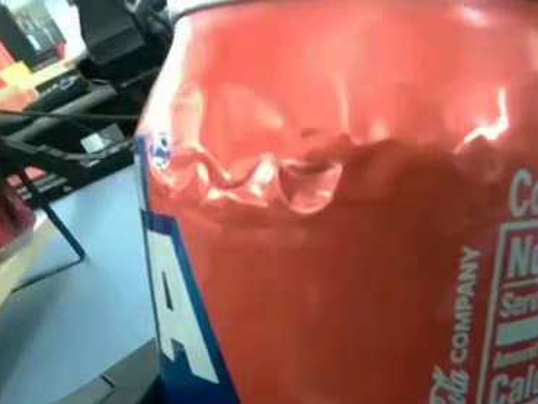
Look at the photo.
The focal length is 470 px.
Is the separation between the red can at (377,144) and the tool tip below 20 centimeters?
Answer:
Yes.
